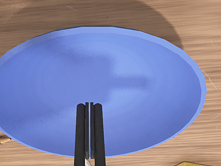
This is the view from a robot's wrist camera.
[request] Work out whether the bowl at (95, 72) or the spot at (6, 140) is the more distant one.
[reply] the spot at (6, 140)
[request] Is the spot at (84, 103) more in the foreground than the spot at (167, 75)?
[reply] no
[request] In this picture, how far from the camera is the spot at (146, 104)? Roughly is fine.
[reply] 174 millimeters
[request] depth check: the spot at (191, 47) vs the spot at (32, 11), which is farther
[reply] the spot at (191, 47)
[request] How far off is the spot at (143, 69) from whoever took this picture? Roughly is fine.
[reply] 147 millimeters
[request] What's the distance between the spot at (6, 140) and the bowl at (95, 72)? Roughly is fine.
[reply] 146 millimeters
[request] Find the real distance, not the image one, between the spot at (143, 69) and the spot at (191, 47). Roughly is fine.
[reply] 36 millimeters
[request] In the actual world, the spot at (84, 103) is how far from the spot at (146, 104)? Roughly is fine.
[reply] 55 millimeters
